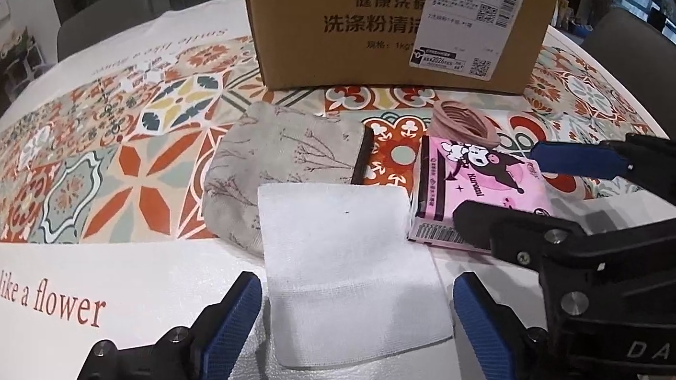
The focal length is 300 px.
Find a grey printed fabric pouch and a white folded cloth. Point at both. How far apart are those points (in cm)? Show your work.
Grey printed fabric pouch: at (289, 169), depth ≈ 15.8 cm
White folded cloth: at (351, 265), depth ≈ 12.9 cm
Gap across the image ≈ 5.7 cm
Depth gap = 15.8 − 12.9 = 2.9 cm
Distance = √(gap across the image² + depth gap²) = √(5.7² + 2.9²) = 6.4 cm
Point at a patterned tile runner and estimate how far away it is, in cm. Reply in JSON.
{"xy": [121, 141], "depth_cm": 19.1}
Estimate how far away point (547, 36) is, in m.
0.382
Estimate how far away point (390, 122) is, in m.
0.199
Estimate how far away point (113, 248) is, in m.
0.132
